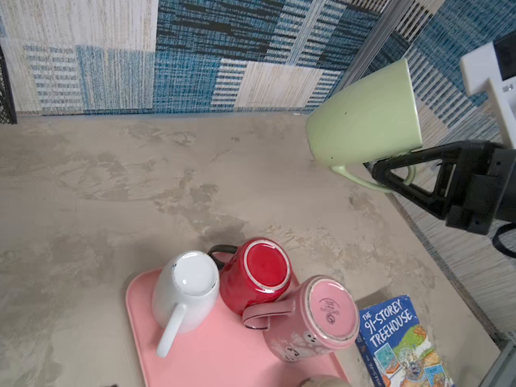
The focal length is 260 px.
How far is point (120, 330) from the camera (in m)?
0.337
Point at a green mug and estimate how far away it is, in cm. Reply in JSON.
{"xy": [362, 127], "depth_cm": 25.5}
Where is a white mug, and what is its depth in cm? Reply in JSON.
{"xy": [185, 295], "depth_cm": 28.2}
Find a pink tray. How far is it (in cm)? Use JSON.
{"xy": [221, 384], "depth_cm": 34.4}
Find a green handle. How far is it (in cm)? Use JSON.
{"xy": [338, 170], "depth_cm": 29.9}
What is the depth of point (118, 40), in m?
0.444
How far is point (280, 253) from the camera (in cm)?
37.4
